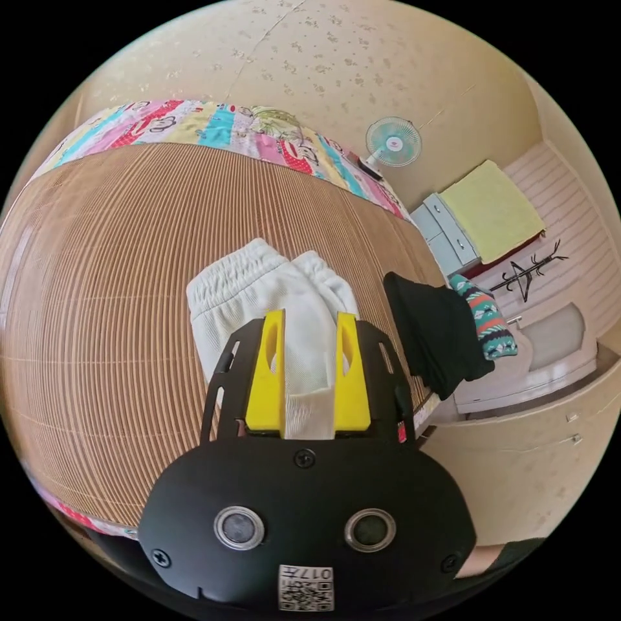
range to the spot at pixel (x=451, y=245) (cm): 168
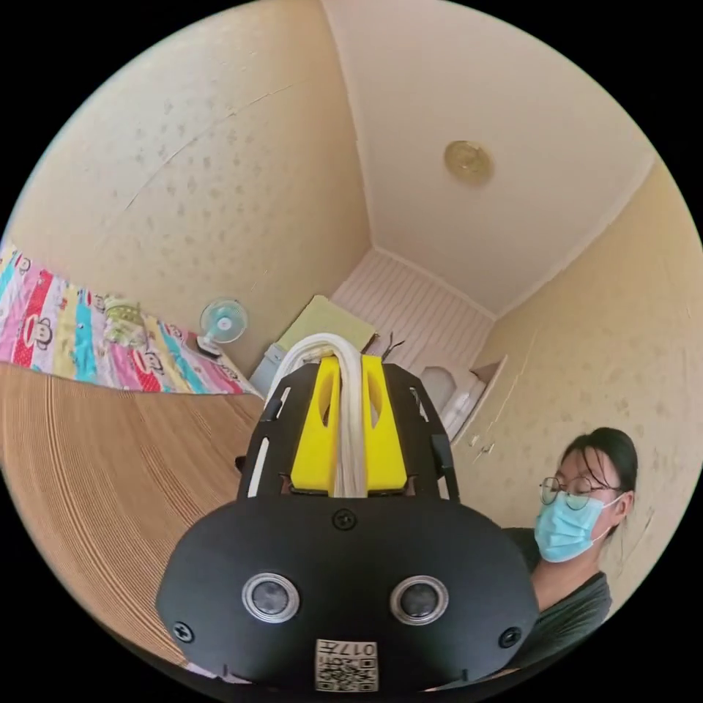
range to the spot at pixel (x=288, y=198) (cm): 158
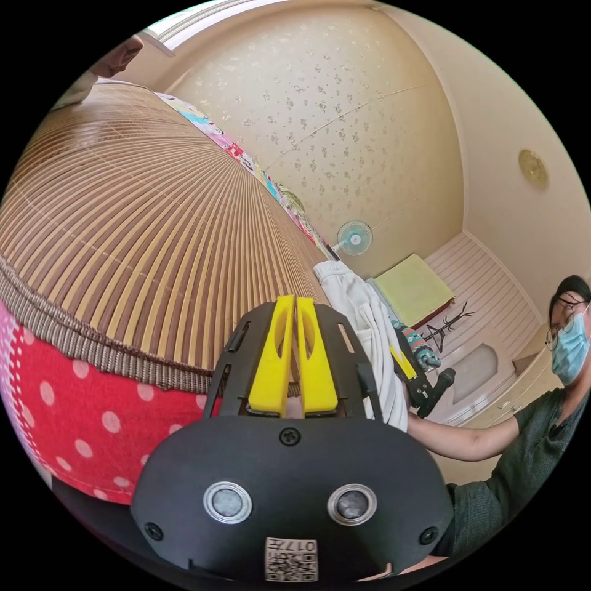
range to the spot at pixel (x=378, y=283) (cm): 292
